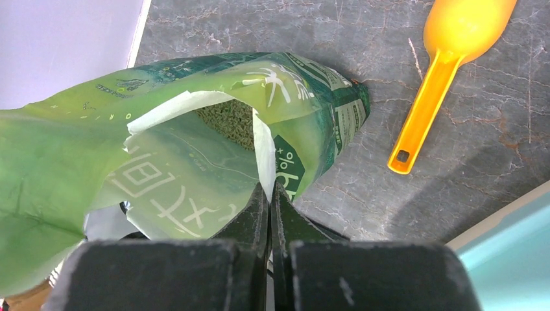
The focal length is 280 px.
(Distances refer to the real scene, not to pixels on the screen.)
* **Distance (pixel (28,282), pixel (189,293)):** 13.3 cm
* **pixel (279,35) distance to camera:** 33.5 cm
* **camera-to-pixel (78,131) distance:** 16.5 cm
